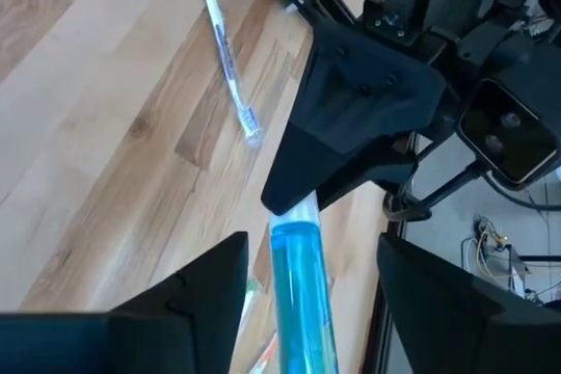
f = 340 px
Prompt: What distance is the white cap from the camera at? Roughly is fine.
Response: 14 cm

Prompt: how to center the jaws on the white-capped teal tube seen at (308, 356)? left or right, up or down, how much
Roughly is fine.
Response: left: 0 cm, down: 4 cm

